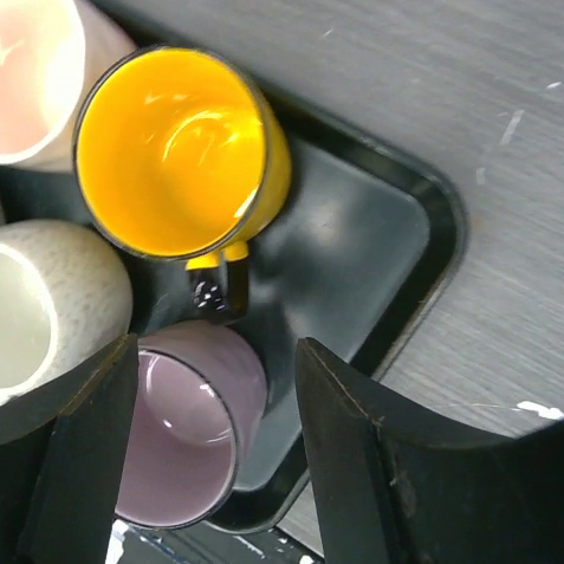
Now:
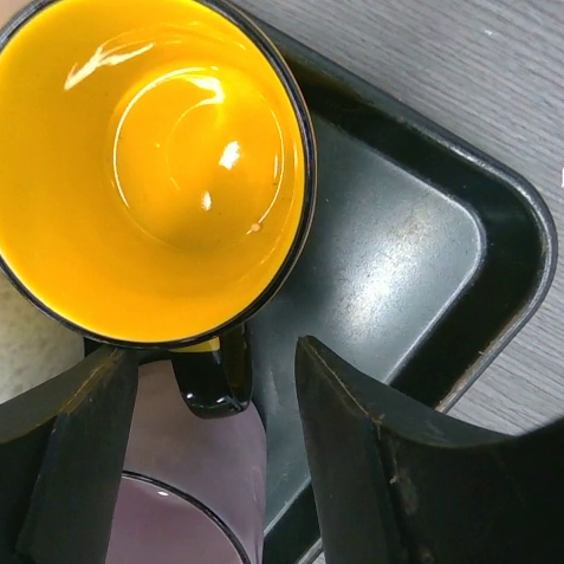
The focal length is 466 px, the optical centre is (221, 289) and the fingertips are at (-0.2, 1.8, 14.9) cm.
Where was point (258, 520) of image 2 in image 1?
[251, 417]
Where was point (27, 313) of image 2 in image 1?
[96, 263]
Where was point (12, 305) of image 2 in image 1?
[87, 256]
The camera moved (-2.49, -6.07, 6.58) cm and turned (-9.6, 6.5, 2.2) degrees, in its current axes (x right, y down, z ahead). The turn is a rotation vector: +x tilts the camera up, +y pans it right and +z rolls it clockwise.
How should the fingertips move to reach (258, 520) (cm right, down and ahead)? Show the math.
Match in image 1: (251, 417)
Lens distortion: small
Without the rotation = (251, 417) rotated by (9.6, -6.5, -2.2) degrees = (201, 336)
Disparity in y = 336 − 520 = -184 px
Pixels from centre = 336 − 289 = 47 px
Depth = (focal length × move down − pixels from centre × move ahead) / disparity = (466 × (-6.07) − 47 × 6.58) / (-184) = (-2828.62 − 309.26) / (-184) = -3137.88 / (-184) = 17.1 cm
Right of the camera = (x − centre x) × depth / focal length = (258 − 221) × 17.1 / 466 = 1.4 cm
Down from the camera = (y − centre y) × depth / focal length = (520 − 289) × 17.1 / 466 = 8.5 cm
Offset = (right, down, depth) − fingertips = (1.4, 8.5, 17.1) − (-0.2, 1.8, 14.9) = (1.6, 6.7, 2.2) cm
Would the fingertips close on that exact spot? no
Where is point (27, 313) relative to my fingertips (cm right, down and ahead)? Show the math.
Match in image 1: (96, 263)
Lens distortion: small
Without the rotation = (96, 263) rotated by (9.6, -6.5, -2.2) degrees = (31, 187)
Disparity in y = 187 − 313 = -126 px
Pixels from centre = 187 − 289 = -102 px
Depth = (focal length × move down − pixels from centre × move ahead) / disparity = (466 × (-6.07) − (-102) × 6.58) / (-126) = (-2828.62 − (-671.16)) / (-126) = -2157.46 / (-126) = 17.1 cm
Right of the camera = (x − centre x) × depth / focal length = (27 − 221) × 17.1 / 466 = -7.1 cm
Down from the camera = (y − centre y) × depth / focal length = (313 − 289) × 17.1 / 466 = 0.9 cm
Offset = (right, down, depth) − fingertips = (-7.1, 0.9, 17.1) − (-0.2, 1.8, 14.9) = (-6.9, -0.9, 2.2) cm
Would the fingertips close on that exact spot? no
